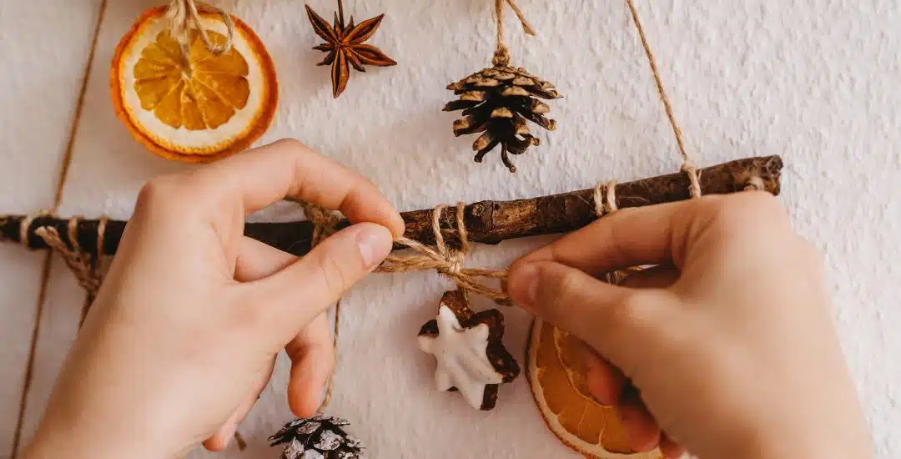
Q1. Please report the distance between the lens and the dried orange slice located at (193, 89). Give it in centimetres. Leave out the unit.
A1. 29.2

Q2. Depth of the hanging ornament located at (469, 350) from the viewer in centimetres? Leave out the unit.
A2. 26.5

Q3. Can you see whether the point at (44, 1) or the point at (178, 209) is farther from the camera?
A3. point at (44, 1)

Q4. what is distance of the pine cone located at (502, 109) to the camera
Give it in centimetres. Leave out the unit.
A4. 24.3

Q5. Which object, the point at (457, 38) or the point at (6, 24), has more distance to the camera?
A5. point at (6, 24)

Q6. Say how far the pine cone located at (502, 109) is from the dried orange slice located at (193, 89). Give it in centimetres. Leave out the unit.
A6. 13.8

